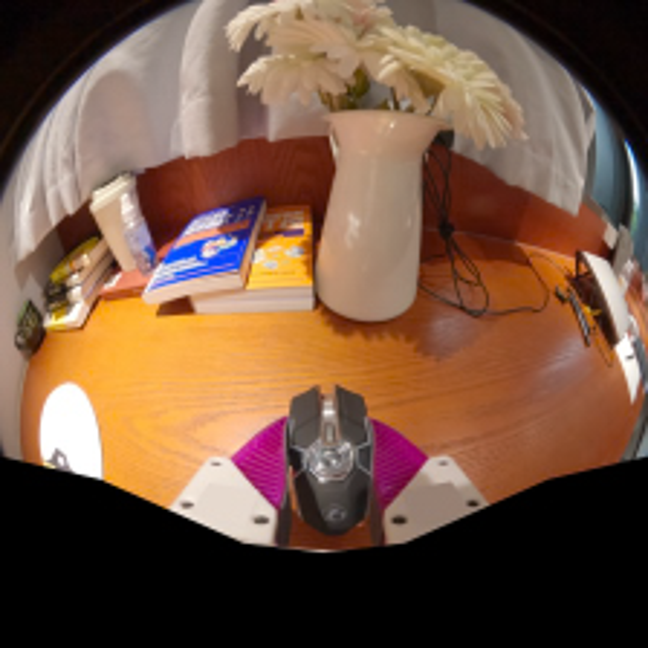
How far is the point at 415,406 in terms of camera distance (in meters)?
0.220

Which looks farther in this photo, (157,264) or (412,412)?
(157,264)

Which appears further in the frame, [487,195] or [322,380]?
[487,195]

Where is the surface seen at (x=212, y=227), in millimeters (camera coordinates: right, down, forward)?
(-171, -147, 341)

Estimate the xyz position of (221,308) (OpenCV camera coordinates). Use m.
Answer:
(-0.126, -0.018, 0.290)

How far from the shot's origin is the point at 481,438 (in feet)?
0.630

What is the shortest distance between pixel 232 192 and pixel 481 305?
0.438 m

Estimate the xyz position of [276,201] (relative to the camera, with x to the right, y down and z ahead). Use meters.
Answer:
(-0.084, -0.213, 0.402)

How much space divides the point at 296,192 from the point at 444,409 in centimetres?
39.1

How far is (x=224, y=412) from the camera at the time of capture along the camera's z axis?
21.6cm

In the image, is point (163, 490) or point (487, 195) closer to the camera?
point (163, 490)

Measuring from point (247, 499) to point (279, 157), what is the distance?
429mm

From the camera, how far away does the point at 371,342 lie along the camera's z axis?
0.270 meters

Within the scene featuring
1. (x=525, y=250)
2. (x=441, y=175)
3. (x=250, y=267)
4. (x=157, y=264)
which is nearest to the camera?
(x=250, y=267)

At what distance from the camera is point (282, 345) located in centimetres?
26.8

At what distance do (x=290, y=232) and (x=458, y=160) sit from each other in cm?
33.1

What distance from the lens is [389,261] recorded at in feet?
0.781

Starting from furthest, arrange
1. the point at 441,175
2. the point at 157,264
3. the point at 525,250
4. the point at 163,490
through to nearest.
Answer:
the point at 525,250 → the point at 441,175 → the point at 157,264 → the point at 163,490

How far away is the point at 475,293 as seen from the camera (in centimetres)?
32.5

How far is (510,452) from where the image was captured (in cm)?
17.6

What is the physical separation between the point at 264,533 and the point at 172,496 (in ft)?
0.587

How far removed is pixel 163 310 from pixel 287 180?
0.286m

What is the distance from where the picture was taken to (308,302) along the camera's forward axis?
29.1 centimetres
